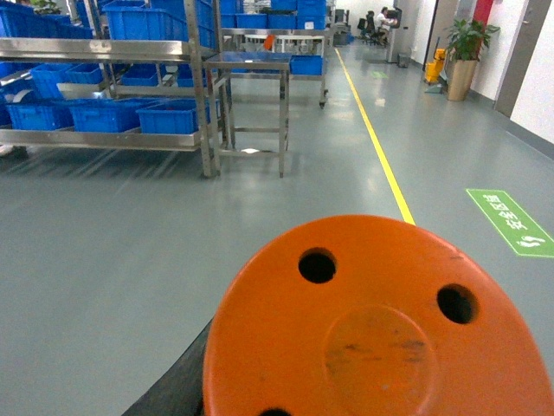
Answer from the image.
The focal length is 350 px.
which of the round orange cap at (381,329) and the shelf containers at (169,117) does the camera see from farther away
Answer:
the shelf containers
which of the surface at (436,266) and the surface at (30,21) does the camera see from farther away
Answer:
the surface at (30,21)
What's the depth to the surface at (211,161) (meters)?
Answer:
about 2.6 m
